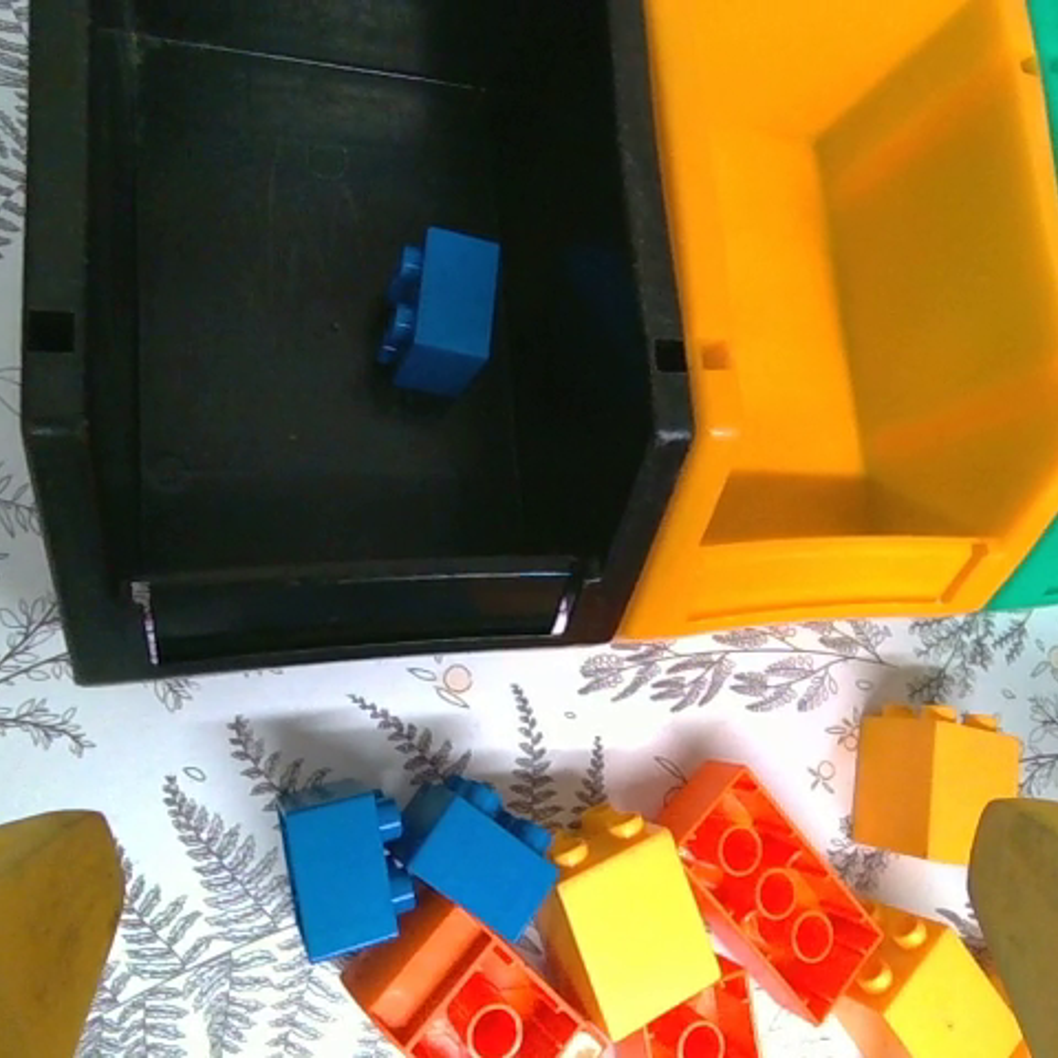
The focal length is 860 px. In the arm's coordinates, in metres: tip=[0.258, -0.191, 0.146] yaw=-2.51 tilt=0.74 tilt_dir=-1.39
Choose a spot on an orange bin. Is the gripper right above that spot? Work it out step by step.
Orange bin: at (900, 406)
Spot straight below the gripper: (348, 771)
Gap right in the image ≈ 0.165 m
Gap up in the image ≈ 0.105 m
Image right, in the arm's axes = (cos(yaw), sin(yaw)) = (cos(-2.51), sin(-2.51)) = (-0.807, -0.590)
Image up, in the arm's axes = (-sin(yaw), cos(yaw)) = (0.590, -0.807)
Move = gap right × image right + gap up × image up = 0.165 × (-0.807, -0.590) + 0.105 × (0.590, -0.807) = (-0.071, -0.182) m
Goal = tip + move = (0.258, -0.191) + (-0.071, -0.182) = (0.187, -0.373) m
Distance to move = √((-0.071)² + (-0.182)²) = 0.195 m
Lined up (within 0.02 m)? 0.195 ≥ 0.02, so no
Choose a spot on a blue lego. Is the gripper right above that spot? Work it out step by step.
Blue lego: at (351, 891)
Spot straight below the gripper: (348, 771)
Gap right in the image ≈ -0.004 m
Gap up in the image ≈ -0.023 m
Image right, in the arm's axes = (cos(yaw), sin(yaw)) = (cos(-2.51), sin(-2.51)) = (-0.807, -0.590)
Image up, in the arm's axes = (-sin(yaw), cos(yaw)) = (0.590, -0.807)
Move = gap right × image right + gap up × image up = -0.004 × (-0.807, -0.590) + (-0.023) × (0.590, -0.807) = (-0.010, 0.021) m
Goal = tip + move = (0.258, -0.191) + (-0.010, 0.021) = (0.248, -0.170) m
Distance to move = √((-0.010)² + 0.021²) = 0.023 m
Lined up (within 0.02 m)? 0.023 ≥ 0.02, so no
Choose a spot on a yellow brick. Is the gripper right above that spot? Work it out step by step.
Yellow brick: at (620, 920)
Spot straight below the gripper: (348, 771)
Gap right in the image ≈ 0.059 m
Gap up in the image ≈ -0.034 m
Image right, in the arm's axes = (cos(yaw), sin(yaw)) = (cos(-2.51), sin(-2.51)) = (-0.807, -0.590)
Image up, in the arm's axes = (-sin(yaw), cos(yaw)) = (0.590, -0.807)
Move = gap right × image right + gap up × image up = 0.059 × (-0.807, -0.590) + (-0.034) × (0.590, -0.807) = (-0.068, -0.007) m
Goal = tip + move = (0.258, -0.191) + (-0.068, -0.007) = (0.190, -0.198) m
Distance to move = √((-0.068)² + (-0.007)²) = 0.068 m
Lined up (within 0.02 m)? 0.068 ≥ 0.02, so no
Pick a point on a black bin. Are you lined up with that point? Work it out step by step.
Black bin: at (258, 505)
Spot straight below the gripper: (348, 771)
Gap right in the image ≈ -0.024 m
Gap up in the image ≈ 0.065 m
Image right, in the arm's axes = (cos(yaw), sin(yaw)) = (cos(-2.51), sin(-2.51)) = (-0.807, -0.590)
Image up, in the arm's axes = (-sin(yaw), cos(yaw)) = (0.590, -0.807)
Move = gap right × image right + gap up × image up = -0.024 × (-0.807, -0.590) + 0.065 × (0.590, -0.807) = (0.058, -0.038) m
Goal = tip + move = (0.258, -0.191) + (0.058, -0.038) = (0.316, -0.229) m
Distance to move = √(0.058² + (-0.038)²) = 0.069 m
Lined up (within 0.02 m)? 0.069 ≥ 0.02, so no
